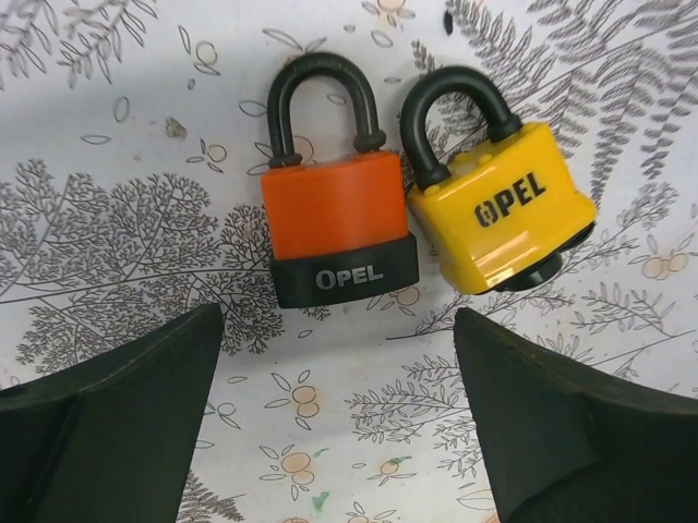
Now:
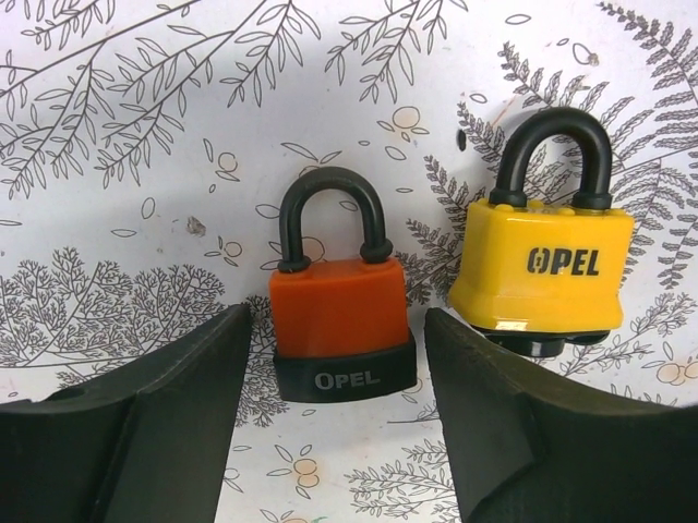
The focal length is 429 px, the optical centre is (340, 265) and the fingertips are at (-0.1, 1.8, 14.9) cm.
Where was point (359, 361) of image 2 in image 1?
[360, 255]
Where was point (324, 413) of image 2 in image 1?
[321, 333]
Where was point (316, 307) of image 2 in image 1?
[311, 201]
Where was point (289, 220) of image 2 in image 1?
[278, 109]
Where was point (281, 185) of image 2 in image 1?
[265, 79]
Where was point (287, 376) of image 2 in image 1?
[285, 280]
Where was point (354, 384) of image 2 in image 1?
[357, 280]
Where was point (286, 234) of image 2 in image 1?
[275, 126]
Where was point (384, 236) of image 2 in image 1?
[377, 126]
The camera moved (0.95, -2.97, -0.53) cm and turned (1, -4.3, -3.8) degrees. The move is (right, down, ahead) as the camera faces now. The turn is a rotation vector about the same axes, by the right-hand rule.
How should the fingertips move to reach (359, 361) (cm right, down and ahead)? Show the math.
Same point in image 1: (360, 255)
Lens distortion: small
Corrected for the turn = (360, 255) rotated by (-1, 4.3, 3.8) degrees = (393, 265)
Disparity in y = 265 - 361 = -96 px
Pixels from centre = 265 - 265 = 0 px
Depth = (focal length * move down - pixels from centre * move ahead) / disparity = (429 * (-2.97) - 0 * (-0.53)) / (-96) = (-1274.13 - 0) / (-96) = -1274.13 / (-96) = 13.3 cm
Right of the camera = (x - centre x) * depth / focal length = (359 - 340) * 13.3 / 429 = 0.6 cm
Down from the camera = (y - centre y) * depth / focal length = (361 - 265) * 13.3 / 429 = 3.0 cm
Offset = (right, down, depth) - fingertips = (0.6, 3.0, 13.3) - (-0.1, 1.8, 14.9) = (0.7, 1.2, -1.6) cm
Is that point where the fingertips would close? yes
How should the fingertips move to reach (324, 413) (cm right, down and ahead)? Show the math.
Same point in image 1: (321, 333)
Lens distortion: small
Corrected for the turn = (321, 333) rotated by (-1, 4.3, 3.8) degrees = (348, 340)
Disparity in y = 340 - 413 = -73 px
Pixels from centre = 340 - 265 = 75 px
Depth = (focal length * move down - pixels from centre * move ahead) / disparity = (429 * (-2.97) - 75 * (-0.53)) / (-73) = (-1274.13 - (-39.75)) / (-73) = -1234.38 / (-73) = 16.9 cm
Right of the camera = (x - centre x) * depth / focal length = (324 - 340) * 16.9 / 429 = -0.6 cm
Down from the camera = (y - centre y) * depth / focal length = (413 - 265) * 16.9 / 429 = 5.8 cm
Offset = (right, down, depth) - fingertips = (-0.6, 5.8, 16.9) - (-0.1, 1.8, 14.9) = (-0.5, 4.0, 2.0) cm
Is that point where the fingertips would close? no
